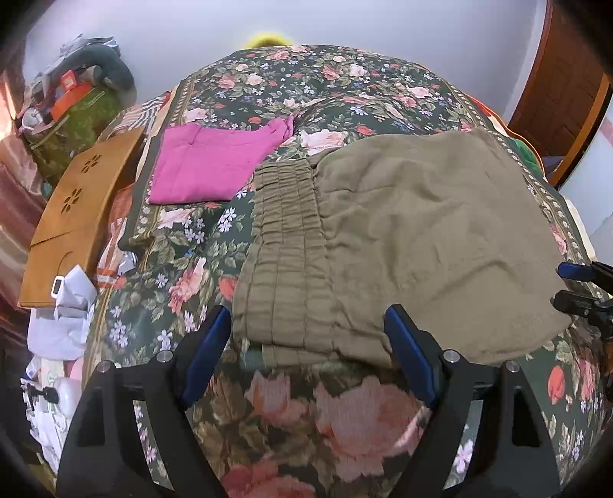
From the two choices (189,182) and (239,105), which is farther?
(239,105)

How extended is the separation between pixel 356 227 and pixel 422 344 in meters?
0.10

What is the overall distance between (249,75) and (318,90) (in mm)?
178

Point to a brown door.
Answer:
(566, 77)

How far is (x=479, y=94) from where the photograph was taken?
1.26m

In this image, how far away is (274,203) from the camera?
0.18 metres

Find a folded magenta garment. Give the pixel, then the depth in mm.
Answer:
(215,168), 330 mm

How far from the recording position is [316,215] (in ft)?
0.55

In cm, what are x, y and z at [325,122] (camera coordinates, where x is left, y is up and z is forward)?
(-2.3, 16.0, 27.3)

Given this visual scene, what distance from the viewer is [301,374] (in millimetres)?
121

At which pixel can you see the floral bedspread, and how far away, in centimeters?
(306, 413), 10.4 centimeters

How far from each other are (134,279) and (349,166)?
256 mm

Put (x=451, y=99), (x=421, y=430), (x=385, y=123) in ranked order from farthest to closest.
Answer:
(x=451, y=99) > (x=385, y=123) > (x=421, y=430)

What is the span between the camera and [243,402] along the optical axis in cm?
11.0

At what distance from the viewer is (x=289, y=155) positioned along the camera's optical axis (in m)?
0.26

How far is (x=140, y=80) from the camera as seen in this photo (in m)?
0.90

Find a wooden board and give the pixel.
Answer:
[77, 214]

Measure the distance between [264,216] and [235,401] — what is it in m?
0.13

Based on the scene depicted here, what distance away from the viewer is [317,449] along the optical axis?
86 millimetres

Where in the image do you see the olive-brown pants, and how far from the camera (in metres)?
(402,238), 0.142 metres

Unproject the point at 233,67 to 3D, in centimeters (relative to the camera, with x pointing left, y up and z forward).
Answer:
(19.5, 47.4, 46.5)

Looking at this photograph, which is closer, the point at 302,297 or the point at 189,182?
the point at 302,297
